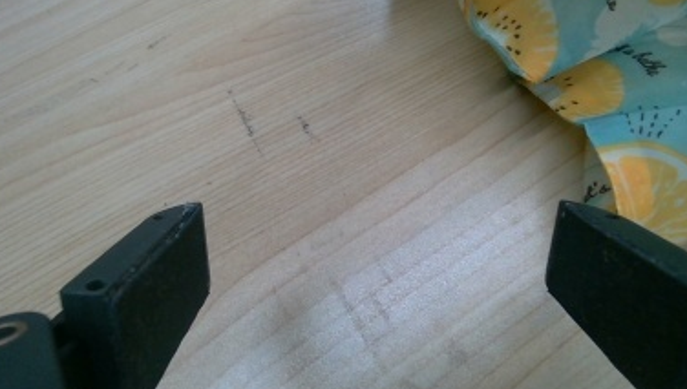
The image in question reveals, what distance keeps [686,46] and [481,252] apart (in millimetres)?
95

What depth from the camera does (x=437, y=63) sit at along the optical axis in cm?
16.7

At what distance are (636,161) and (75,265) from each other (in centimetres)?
18.9

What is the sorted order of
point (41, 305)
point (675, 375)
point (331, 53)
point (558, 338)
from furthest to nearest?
point (331, 53), point (41, 305), point (558, 338), point (675, 375)

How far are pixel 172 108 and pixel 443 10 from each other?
13.0 cm

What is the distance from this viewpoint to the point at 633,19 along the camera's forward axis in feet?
0.42

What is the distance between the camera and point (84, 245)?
149mm

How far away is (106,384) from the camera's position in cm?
6.2

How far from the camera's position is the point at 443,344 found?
0.390 ft

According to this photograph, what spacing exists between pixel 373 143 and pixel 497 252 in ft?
0.20

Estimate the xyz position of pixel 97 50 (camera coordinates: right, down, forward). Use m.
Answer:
(-0.126, -0.074, 0.199)

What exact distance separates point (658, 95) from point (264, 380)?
0.15 metres

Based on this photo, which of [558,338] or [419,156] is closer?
[558,338]

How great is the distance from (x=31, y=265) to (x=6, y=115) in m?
0.09

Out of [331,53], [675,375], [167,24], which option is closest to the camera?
[675,375]

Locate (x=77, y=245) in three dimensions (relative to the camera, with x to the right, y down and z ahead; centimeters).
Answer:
(-10.3, 2.0, 14.9)

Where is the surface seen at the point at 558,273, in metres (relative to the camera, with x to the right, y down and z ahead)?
(0.049, 0.018, 0.091)

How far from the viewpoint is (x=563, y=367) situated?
11.2 centimetres

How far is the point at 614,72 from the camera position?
133 millimetres

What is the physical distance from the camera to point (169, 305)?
0.08 metres

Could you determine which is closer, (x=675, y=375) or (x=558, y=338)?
(x=675, y=375)

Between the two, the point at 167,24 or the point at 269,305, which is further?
the point at 167,24

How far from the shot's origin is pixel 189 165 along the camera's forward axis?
0.16 meters
